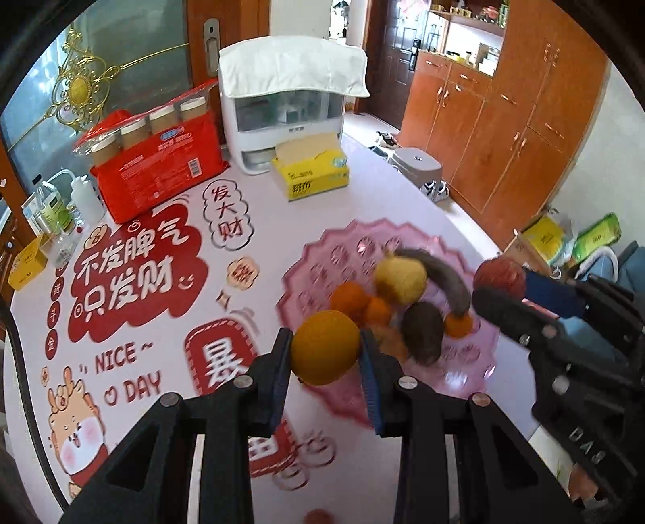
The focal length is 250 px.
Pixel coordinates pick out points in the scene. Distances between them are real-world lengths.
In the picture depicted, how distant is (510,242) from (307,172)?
5.404 feet

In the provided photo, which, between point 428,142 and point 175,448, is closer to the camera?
point 175,448

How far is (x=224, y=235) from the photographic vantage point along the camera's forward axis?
0.404 metres

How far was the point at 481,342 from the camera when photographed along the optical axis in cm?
25.9

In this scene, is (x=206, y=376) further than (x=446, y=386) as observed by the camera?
Yes

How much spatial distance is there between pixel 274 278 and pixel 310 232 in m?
0.106

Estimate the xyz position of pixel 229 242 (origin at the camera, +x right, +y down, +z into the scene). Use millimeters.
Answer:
(-153, -51, 395)

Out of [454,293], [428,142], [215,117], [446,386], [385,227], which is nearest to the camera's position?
[446,386]

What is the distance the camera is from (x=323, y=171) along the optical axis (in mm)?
442

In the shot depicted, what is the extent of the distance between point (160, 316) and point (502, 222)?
1.902 metres

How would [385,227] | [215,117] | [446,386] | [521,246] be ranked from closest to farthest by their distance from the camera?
[446,386], [385,227], [215,117], [521,246]

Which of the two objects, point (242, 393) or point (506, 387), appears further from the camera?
point (506, 387)

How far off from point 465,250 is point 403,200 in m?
0.166

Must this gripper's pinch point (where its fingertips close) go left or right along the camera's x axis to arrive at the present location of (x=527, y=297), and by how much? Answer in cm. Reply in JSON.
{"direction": "right", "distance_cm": 11.6}

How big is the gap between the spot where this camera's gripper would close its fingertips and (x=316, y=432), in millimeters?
188

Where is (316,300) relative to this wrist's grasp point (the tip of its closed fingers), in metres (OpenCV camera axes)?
(-0.005, -0.002, 0.173)

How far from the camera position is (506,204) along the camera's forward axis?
129.1 centimetres

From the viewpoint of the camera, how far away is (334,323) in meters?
0.107

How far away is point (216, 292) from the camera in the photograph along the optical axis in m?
0.340

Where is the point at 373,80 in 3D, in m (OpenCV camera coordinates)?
(0.657, -2.431, 2.375)

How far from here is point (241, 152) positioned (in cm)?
44.3

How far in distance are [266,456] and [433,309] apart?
0.875ft

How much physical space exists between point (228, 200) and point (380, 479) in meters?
0.527

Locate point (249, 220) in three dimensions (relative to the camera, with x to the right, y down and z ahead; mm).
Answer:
(-129, -96, 427)

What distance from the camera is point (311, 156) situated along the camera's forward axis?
44.1 centimetres

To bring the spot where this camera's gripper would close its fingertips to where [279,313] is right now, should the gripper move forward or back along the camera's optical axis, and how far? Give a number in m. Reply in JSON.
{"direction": "forward", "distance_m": 0.124}

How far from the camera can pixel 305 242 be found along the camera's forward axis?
15.91 inches
